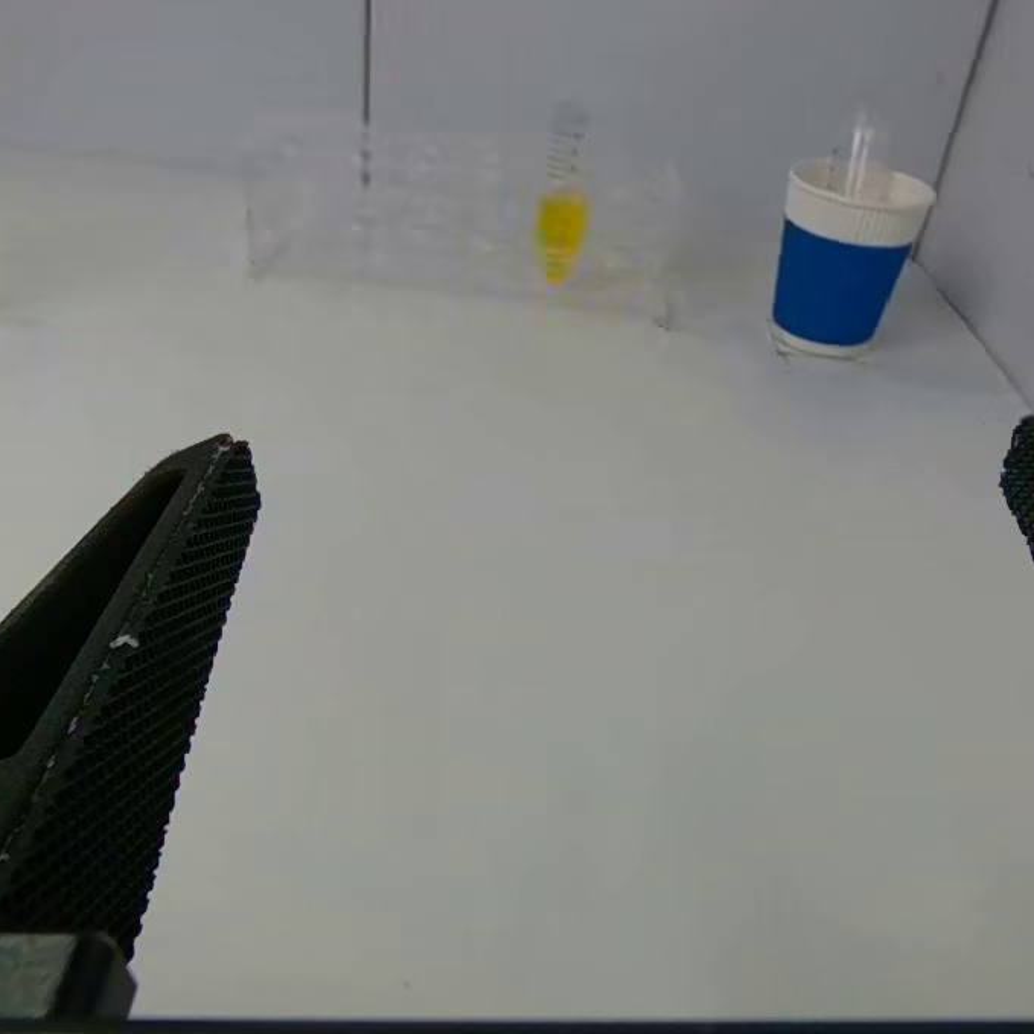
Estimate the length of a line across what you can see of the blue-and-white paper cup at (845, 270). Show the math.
True size: about 8.5 cm
Endpoints: (829, 356), (859, 202)
Apparent size = sqrt((859 - 829)^2 + (356 - 202)^2) = 157 px
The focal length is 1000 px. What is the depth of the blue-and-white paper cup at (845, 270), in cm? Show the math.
Distance from the camera = focal length * true size / apparent size = 1000 * 8.5 / 157 = 54.1 cm
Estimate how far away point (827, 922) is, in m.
0.26
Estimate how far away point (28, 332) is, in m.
0.47
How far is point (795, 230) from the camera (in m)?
0.52
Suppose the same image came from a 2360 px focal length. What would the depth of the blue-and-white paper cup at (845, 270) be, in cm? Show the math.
Distance from the camera = focal length * true size / apparent size = 2360 * 8.5 / 157 = 127.8 cm
